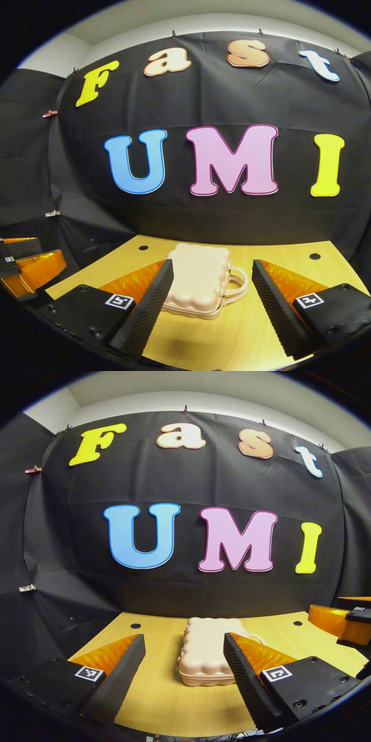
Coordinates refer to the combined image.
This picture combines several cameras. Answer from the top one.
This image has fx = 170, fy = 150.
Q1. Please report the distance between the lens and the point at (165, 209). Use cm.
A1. 76cm

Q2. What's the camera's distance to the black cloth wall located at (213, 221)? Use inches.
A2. 28in

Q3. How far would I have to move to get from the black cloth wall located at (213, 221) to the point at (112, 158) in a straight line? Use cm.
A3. 57cm

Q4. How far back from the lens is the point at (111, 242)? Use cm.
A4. 88cm

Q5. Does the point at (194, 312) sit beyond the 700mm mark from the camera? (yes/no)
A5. No

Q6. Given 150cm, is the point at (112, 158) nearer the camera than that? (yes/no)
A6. Yes

